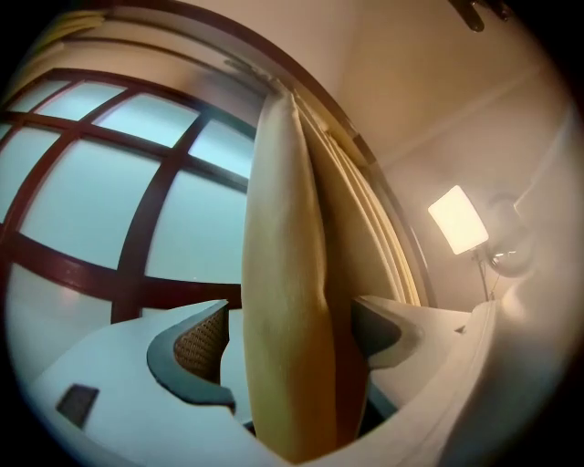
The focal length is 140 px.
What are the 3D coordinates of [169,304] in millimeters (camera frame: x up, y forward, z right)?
(-97, 136, -160)

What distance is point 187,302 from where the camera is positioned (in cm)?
15.4

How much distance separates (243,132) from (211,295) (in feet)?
1.643

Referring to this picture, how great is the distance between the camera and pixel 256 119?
508 millimetres

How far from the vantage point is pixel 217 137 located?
31.8 cm

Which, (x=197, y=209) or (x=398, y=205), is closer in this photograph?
(x=197, y=209)

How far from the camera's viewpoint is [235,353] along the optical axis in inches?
6.34

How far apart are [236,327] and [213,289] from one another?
71mm

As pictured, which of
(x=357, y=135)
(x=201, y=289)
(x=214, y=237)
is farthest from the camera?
(x=357, y=135)

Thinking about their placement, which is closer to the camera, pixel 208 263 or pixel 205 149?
pixel 208 263

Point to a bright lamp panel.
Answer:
(458, 220)

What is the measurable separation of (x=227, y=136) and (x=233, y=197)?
0.234 metres

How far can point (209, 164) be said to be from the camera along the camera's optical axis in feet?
0.884

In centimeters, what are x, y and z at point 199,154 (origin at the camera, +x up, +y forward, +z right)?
(17.8, 25.8, -20.7)

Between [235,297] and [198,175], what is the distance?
0.815ft

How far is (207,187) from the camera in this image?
0.814 feet

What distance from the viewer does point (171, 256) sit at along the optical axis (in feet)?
0.533

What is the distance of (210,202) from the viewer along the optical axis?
9.53 inches
